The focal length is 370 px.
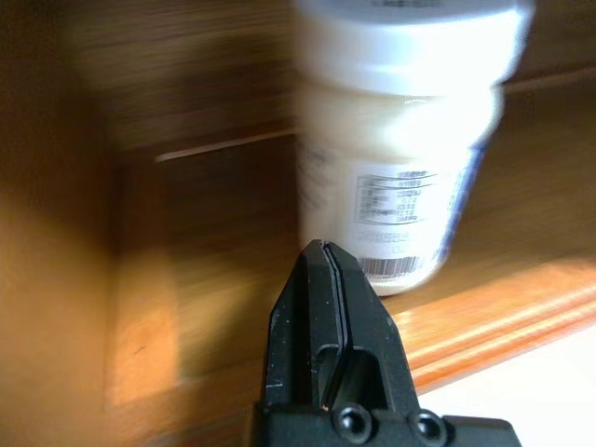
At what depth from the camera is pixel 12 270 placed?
0.280ft

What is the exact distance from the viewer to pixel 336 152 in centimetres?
9.4

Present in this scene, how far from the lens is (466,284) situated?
0.470 ft

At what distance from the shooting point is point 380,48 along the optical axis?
0.245 ft

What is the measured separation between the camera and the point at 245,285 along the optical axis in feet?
0.462

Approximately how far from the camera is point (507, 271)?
5.92 inches

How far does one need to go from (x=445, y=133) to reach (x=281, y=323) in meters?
0.059

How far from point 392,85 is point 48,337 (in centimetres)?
10.4

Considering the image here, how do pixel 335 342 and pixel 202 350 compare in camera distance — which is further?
pixel 202 350

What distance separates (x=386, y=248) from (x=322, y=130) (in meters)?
0.043

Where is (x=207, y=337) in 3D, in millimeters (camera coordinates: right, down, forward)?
(-31, 39, 126)

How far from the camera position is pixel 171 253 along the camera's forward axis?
0.154 meters

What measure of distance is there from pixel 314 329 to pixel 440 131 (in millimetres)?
55

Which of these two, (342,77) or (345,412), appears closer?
(345,412)

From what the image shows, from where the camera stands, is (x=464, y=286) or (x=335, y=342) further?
(x=464, y=286)

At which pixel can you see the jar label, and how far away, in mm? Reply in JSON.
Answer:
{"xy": [400, 199], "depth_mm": 104}

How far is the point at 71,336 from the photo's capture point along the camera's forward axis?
4.05 inches

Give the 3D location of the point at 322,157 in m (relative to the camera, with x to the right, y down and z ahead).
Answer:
(0.007, -0.018, 0.100)
